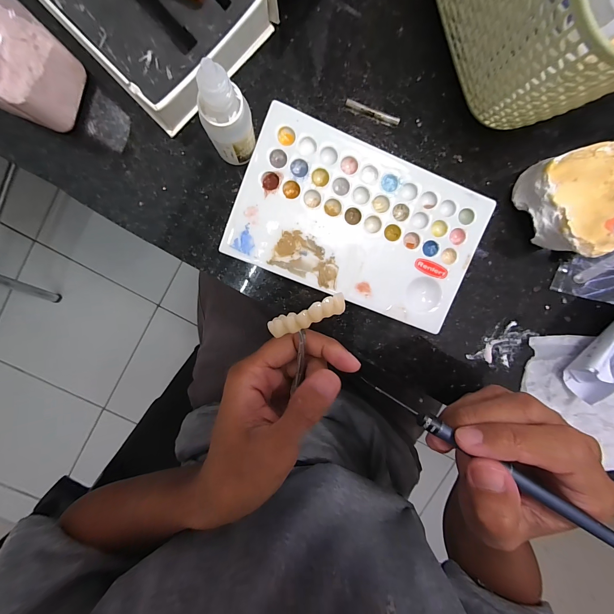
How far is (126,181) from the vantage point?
0.18m

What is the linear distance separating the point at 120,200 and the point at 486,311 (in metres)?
0.26

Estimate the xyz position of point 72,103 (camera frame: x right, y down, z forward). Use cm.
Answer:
(-13.0, -11.3, 16.1)

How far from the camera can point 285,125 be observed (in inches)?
6.77

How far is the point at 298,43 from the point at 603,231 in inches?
8.26

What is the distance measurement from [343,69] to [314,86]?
0.067 ft

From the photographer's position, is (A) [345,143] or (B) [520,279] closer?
(A) [345,143]

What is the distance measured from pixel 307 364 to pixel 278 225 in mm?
90

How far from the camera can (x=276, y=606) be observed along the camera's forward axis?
0.623 feet

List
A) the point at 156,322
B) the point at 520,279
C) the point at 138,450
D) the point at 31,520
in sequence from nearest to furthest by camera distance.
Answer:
the point at 520,279 < the point at 31,520 < the point at 138,450 < the point at 156,322

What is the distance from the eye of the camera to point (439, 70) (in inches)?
7.19

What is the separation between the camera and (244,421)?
17.2 cm

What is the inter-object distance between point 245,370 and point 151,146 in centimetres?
14.8

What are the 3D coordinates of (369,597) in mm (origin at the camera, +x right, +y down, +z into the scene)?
(47, 219, 220)

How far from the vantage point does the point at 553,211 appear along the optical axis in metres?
0.18

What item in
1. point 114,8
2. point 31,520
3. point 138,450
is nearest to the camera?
point 114,8

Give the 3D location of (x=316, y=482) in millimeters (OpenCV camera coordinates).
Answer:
(9, 170, 282)

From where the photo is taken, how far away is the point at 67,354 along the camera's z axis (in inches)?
42.04

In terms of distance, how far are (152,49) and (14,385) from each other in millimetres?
1386

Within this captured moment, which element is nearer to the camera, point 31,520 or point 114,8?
point 114,8

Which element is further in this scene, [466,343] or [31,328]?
[31,328]

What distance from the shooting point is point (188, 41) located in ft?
0.50

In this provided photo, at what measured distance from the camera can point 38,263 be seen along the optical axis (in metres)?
0.92
